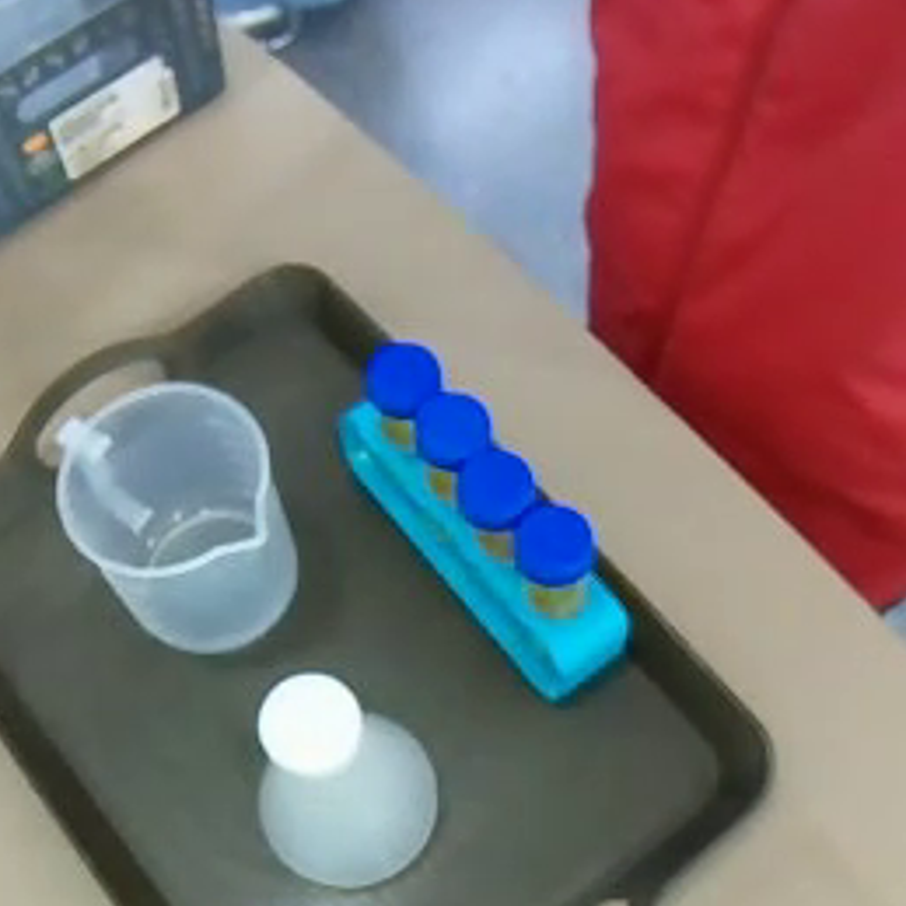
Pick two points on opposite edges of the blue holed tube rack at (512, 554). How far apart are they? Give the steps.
True span ≈ 17.0 cm
Edge pixels: (366, 380), (611, 663)
Span in pixels = √((611 - 366)² + (663 - 380)²) = 374 px
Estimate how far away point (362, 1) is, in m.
2.044
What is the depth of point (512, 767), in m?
0.601
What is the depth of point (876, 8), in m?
0.435
